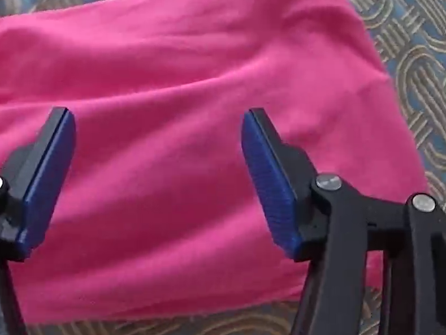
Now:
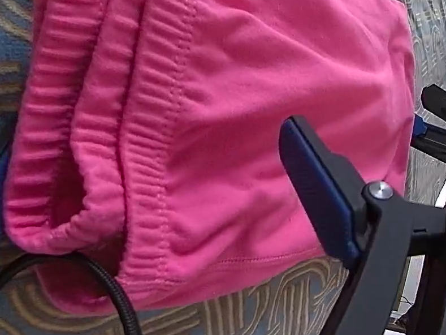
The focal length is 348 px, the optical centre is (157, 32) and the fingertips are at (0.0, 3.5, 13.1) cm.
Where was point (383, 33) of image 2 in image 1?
[236, 20]
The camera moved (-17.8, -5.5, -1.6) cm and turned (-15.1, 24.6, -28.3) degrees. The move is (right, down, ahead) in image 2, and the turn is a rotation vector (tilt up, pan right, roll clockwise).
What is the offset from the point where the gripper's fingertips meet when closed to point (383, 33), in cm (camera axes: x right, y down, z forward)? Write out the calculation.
In image 1: (236, 20)
Lens distortion: too large to triangulate
Depth by eye ≈ 20.9 cm
Right of the camera ≈ 16.1 cm
Down from the camera ≈ 0.0 cm
Offset = (right, down, depth) - fingertips = (16.1, 0.0, 20.9) - (0.0, 3.5, 13.1) = (16.1, -3.5, 7.8) cm
Between the fingers? no
